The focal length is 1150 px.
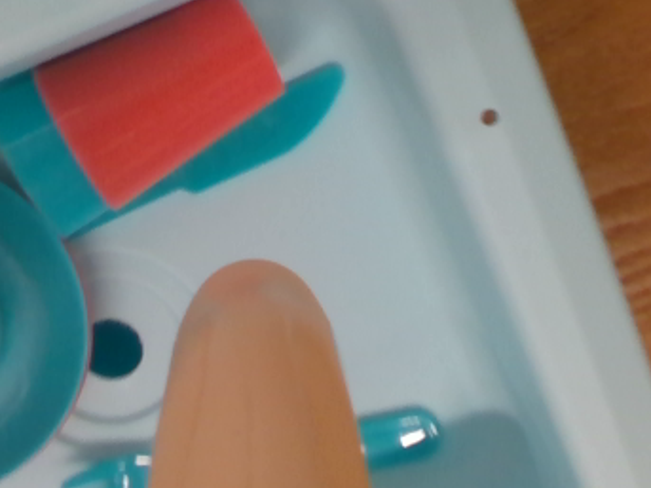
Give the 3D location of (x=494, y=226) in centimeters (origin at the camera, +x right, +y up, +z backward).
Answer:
(3.8, 0.4, -26.4)

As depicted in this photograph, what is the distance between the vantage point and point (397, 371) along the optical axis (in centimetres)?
33.4

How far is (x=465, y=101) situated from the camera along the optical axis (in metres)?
0.26

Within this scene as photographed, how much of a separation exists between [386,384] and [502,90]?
0.362 feet

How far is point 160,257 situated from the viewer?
32.3 centimetres

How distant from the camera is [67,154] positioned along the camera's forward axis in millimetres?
273

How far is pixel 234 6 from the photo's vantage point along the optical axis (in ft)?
0.92

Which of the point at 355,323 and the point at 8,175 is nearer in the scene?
the point at 8,175

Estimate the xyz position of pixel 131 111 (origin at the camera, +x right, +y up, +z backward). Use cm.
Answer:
(-4.7, 3.2, -27.6)

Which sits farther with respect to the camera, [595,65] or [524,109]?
[595,65]

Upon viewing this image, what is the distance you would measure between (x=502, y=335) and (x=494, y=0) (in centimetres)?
8.7

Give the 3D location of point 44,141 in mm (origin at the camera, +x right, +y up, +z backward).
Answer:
(-67, 24, -272)

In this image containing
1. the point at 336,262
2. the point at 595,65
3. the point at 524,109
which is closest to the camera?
the point at 524,109

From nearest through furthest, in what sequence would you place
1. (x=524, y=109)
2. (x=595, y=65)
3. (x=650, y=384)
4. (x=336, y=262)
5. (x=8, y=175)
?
(x=524, y=109) → (x=650, y=384) → (x=8, y=175) → (x=336, y=262) → (x=595, y=65)

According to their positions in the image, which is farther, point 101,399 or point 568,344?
point 101,399

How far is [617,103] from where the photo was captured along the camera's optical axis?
1.171 ft

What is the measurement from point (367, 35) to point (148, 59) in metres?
0.06

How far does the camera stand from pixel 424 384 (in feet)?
1.10

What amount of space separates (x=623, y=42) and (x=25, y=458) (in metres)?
0.21

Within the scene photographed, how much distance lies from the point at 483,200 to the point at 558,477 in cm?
8.0

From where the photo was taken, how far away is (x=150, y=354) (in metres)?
0.33

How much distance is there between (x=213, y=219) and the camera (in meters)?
0.32

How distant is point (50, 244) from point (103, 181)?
0.03 meters
